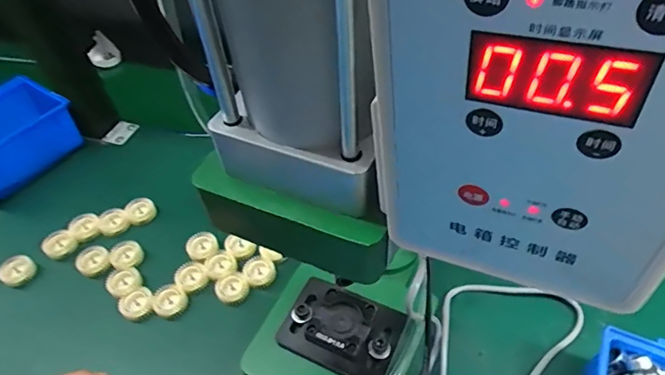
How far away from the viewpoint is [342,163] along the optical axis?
185 millimetres

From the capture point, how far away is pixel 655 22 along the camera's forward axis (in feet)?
0.309

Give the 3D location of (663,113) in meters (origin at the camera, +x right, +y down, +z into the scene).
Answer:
(0.074, -0.017, 0.108)

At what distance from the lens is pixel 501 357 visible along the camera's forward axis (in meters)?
0.420

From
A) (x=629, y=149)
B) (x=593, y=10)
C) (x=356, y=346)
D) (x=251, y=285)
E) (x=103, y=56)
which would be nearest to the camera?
(x=593, y=10)

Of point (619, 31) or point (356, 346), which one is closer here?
point (619, 31)

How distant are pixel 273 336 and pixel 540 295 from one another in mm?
254

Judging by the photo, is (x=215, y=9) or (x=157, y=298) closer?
(x=215, y=9)

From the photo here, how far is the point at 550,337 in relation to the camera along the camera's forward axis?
426 millimetres

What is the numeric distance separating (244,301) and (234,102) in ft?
1.002

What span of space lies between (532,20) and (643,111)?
0.033m

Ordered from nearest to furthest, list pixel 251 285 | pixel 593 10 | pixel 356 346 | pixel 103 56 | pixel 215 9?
pixel 593 10, pixel 215 9, pixel 356 346, pixel 251 285, pixel 103 56

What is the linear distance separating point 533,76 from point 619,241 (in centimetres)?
6.3

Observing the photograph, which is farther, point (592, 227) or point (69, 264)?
point (69, 264)

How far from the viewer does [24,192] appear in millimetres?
563

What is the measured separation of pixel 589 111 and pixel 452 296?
36.5 centimetres

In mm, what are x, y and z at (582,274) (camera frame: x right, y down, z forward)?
(84, 29, 161)

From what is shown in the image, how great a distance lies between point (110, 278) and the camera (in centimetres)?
47.6

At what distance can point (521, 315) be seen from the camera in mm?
446

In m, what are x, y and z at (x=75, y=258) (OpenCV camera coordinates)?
(-0.268, 0.074, 0.501)

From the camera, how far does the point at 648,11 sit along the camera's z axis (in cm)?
9.3

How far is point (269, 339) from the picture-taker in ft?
1.283

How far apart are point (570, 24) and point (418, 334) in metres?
0.323
